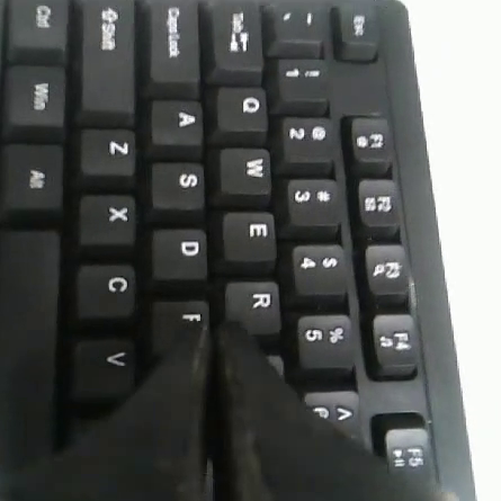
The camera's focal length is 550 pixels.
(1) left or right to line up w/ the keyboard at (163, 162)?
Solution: Left.
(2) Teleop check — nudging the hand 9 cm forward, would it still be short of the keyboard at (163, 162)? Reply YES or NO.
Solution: NO.
